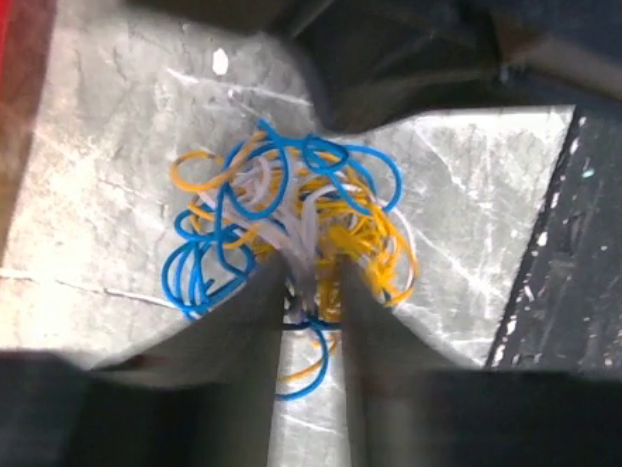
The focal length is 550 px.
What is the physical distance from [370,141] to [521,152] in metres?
0.06

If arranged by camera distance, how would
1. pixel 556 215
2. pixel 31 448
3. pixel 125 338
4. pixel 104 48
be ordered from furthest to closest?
pixel 556 215 → pixel 125 338 → pixel 104 48 → pixel 31 448

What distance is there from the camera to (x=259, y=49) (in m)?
0.18

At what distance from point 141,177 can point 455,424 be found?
167 mm

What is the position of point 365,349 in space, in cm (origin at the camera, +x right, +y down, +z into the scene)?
(0.8, 1.7, 8.4)

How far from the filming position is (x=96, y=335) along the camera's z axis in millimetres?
195

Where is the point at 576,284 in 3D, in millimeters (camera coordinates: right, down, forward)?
(111, 21, 227)

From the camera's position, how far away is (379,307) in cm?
10.3

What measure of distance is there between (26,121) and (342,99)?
0.360 ft

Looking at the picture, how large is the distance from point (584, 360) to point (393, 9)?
0.22m

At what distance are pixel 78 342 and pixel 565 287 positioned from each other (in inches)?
7.43

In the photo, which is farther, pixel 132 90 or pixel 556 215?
pixel 556 215

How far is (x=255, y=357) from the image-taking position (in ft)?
0.28

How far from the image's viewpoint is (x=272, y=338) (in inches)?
4.09

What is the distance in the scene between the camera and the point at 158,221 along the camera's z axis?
0.618 ft

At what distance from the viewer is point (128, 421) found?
4.5cm

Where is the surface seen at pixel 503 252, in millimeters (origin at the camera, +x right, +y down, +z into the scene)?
(77, 7, 217)

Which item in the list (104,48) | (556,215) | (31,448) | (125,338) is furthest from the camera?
(556,215)

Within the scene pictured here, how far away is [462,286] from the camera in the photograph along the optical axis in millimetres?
218

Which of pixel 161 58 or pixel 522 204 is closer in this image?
pixel 161 58

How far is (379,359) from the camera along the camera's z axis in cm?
7.9

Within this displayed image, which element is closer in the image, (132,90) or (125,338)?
(132,90)
